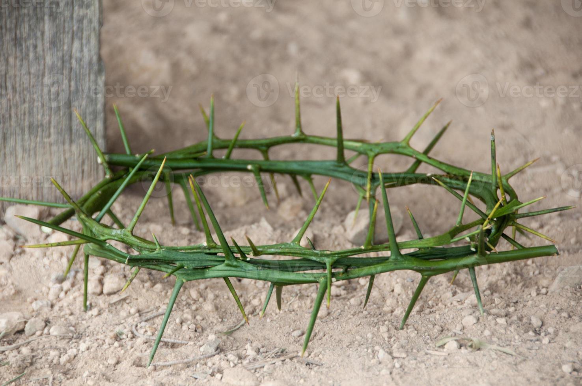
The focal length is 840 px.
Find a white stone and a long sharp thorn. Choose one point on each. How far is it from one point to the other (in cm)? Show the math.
White stone: at (22, 223), depth ~ 40.8 cm
Long sharp thorn: at (64, 231), depth ~ 31.7 cm
Difference in the image plane ~ 4.5 cm
Depth difference = 40.8 - 31.7 = 9.1 cm
Total distance = sqrt(difference in the image plane**2 + depth difference**2) = sqrt(4.5**2 + 9.1**2) = 10.2 cm
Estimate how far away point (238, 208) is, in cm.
47.0
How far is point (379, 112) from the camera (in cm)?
54.3
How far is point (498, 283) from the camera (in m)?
0.381
